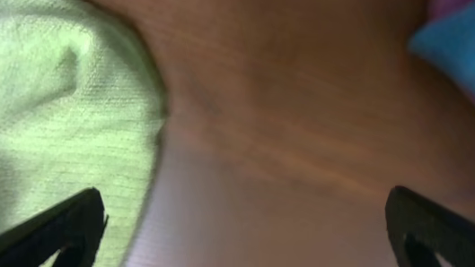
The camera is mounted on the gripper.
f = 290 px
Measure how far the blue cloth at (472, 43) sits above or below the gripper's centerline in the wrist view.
2.6 cm up

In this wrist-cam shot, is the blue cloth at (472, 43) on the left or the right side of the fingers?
right

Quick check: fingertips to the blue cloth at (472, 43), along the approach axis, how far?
13.3 cm

